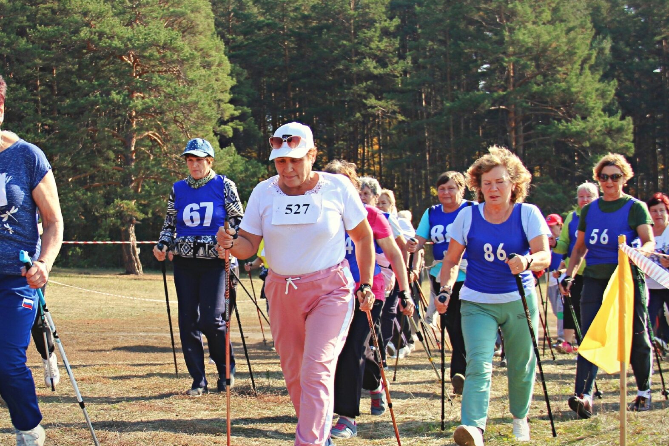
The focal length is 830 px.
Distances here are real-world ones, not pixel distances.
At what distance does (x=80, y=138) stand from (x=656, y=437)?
30957mm

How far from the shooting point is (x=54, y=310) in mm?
17570

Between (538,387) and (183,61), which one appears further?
(183,61)

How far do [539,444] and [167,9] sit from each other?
33016 mm

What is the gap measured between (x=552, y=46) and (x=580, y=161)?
6.26 m

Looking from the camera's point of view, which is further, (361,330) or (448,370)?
(448,370)

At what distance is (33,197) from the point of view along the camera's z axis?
4.79m

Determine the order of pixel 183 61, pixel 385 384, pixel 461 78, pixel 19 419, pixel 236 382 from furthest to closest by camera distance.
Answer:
1. pixel 461 78
2. pixel 183 61
3. pixel 236 382
4. pixel 385 384
5. pixel 19 419

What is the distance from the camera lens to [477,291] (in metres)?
5.84

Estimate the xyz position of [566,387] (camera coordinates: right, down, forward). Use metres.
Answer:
(2.47, 1.75, 8.86)

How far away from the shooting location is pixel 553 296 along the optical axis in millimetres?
13957

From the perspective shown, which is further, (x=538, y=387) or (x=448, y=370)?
(x=448, y=370)

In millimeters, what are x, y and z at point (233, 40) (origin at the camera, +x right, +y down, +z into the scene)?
(-6373, -11555, 52333)

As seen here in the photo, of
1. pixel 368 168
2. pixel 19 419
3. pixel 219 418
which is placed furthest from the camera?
pixel 368 168

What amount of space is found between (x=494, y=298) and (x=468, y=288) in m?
0.23

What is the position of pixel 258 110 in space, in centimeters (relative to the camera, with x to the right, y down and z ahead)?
(-489, -725, 5348)

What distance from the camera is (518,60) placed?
40165 millimetres

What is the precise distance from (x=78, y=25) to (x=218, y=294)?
2941 centimetres

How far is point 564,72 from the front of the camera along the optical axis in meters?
40.2

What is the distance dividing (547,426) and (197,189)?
377cm

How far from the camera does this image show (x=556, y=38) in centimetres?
3961

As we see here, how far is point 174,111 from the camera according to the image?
3365 cm

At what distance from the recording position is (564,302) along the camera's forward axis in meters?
10.0
